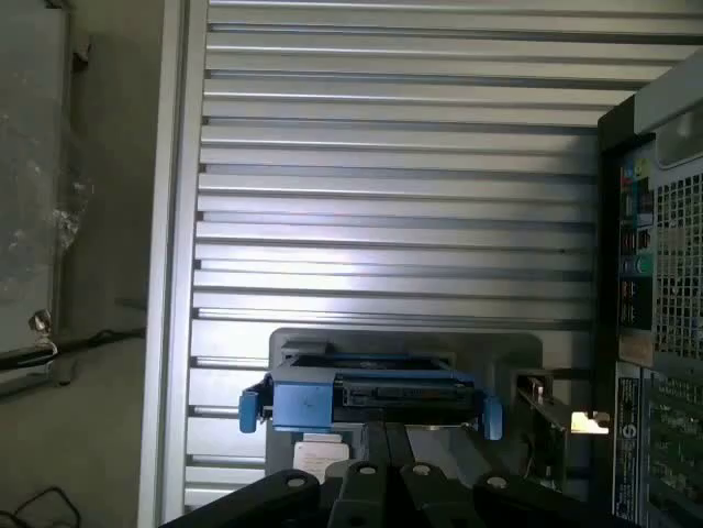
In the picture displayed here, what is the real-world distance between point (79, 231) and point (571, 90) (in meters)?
1.268

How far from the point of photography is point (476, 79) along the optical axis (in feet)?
1.156

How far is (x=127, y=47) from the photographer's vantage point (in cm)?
123.1

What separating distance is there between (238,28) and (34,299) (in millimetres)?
1011

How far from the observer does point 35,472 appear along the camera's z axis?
1168 millimetres

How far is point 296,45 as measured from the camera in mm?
360

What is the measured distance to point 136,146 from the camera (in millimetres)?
1208

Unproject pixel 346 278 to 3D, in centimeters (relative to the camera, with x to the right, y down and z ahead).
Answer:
(-0.3, 0.8, 34.9)

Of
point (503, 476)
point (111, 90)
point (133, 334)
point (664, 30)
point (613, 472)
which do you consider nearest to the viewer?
point (503, 476)

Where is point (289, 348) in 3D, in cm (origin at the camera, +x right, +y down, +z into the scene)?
(-4.3, 5.5, 30.3)

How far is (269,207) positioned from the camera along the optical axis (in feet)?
1.161

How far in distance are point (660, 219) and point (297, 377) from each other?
0.259 meters

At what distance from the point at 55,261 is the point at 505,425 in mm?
1140

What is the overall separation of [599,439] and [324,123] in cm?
32.8

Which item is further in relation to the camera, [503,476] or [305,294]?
[305,294]

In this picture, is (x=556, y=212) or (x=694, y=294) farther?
(x=556, y=212)

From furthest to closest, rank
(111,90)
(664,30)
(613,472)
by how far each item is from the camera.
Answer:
(111,90) > (664,30) > (613,472)

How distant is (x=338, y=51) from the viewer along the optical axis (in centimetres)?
35.8

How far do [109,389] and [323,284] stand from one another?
109.1cm

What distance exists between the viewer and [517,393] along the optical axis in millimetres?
302

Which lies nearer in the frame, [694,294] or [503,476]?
[503,476]

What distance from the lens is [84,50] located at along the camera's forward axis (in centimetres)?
122.2

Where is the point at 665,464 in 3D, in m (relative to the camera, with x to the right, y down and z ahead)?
(0.217, 0.135, 0.295)
